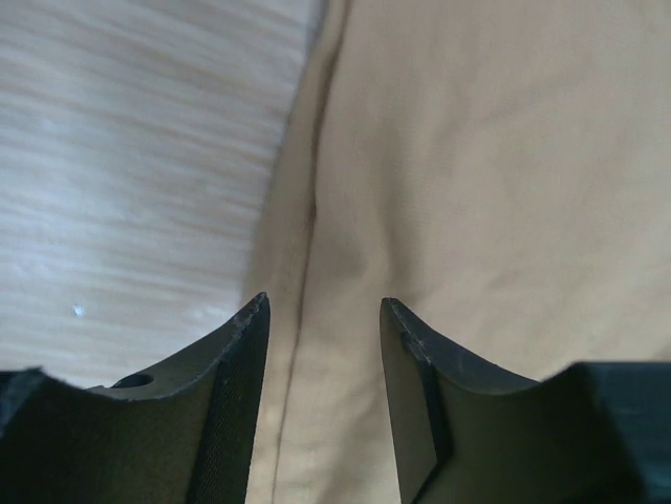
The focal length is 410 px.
Prompt: The spot at (419, 326) — depth? (Unit: m) No need to be exact.
Response: About 0.11 m.

Prompt: Depth reading at the spot at (186, 154)? (Unit: m) No need to be exact.
Response: Approximately 0.14 m.

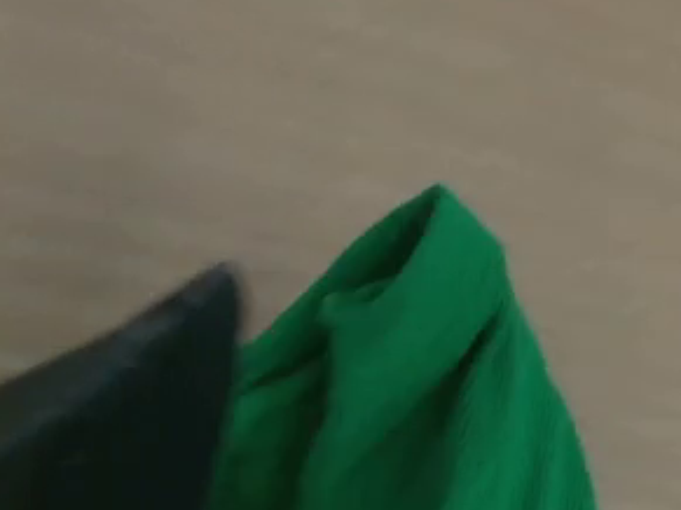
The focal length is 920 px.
Prompt: The spot at (22, 136) — depth? (Unit: m) No need to be exact.
Response: About 0.41 m.

Prompt: Depth reading at the spot at (420, 101)? (Unit: m) No need to be exact.
Response: Approximately 0.47 m.

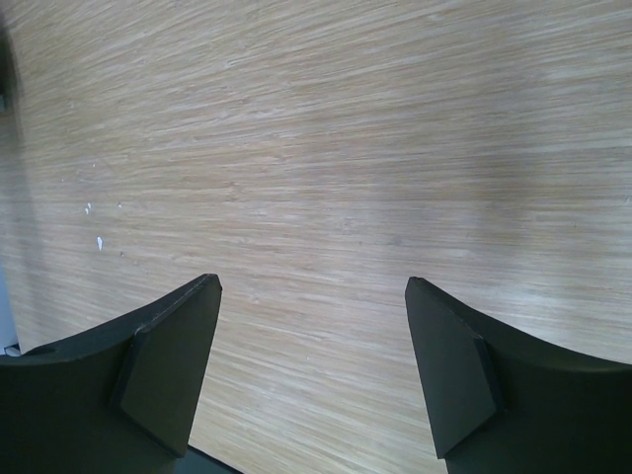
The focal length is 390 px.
Prompt: The spot at (194, 447) — depth? (Unit: m) No need to be exact.
Response: About 0.42 m.

Prompt: Depth reading at the spot at (70, 81)? (Unit: m) No need to be exact.
Response: Approximately 0.42 m.

